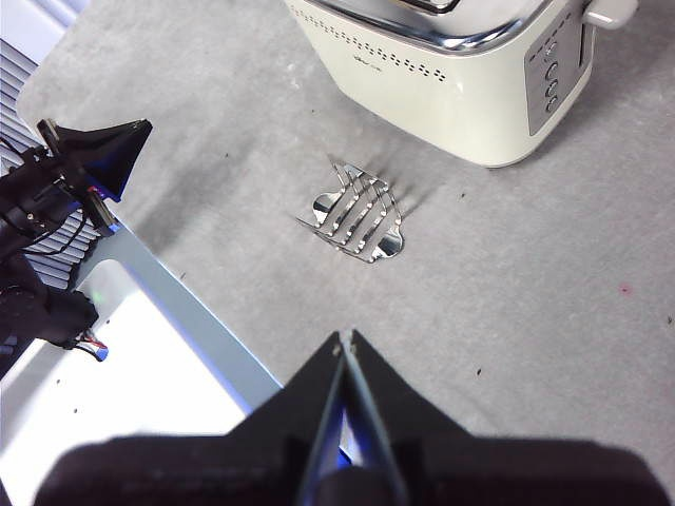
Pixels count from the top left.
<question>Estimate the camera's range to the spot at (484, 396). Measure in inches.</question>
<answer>Maybe 15 inches.</answer>
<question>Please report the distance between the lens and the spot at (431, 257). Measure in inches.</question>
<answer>Its depth is about 18 inches.</answer>
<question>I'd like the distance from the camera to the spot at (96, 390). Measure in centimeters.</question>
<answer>Around 57 centimeters.</answer>
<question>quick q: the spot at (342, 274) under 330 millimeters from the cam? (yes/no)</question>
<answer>No.</answer>
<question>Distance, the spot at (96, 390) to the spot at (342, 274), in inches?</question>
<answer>Straight line: 14 inches.</answer>
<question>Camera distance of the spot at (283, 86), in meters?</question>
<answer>Approximately 0.58 meters.</answer>
